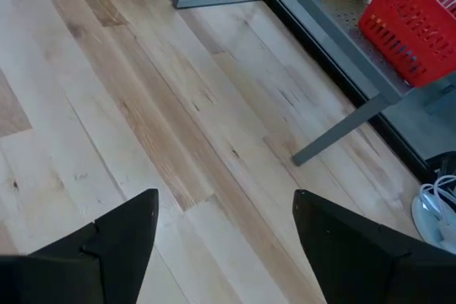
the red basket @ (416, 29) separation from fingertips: 25cm
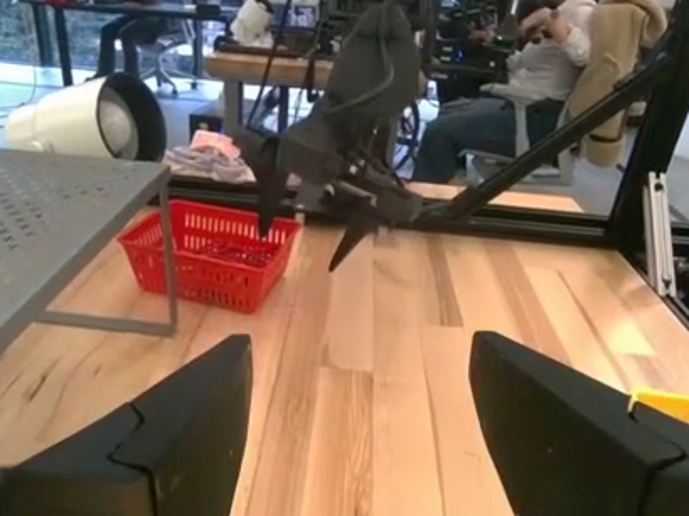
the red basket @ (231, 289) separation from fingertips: 41cm
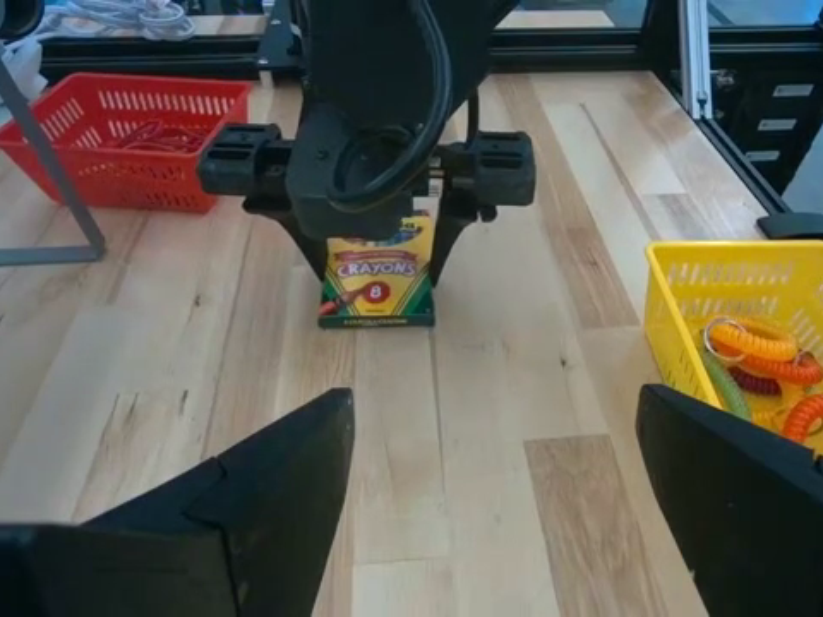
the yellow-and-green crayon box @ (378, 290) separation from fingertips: 25cm
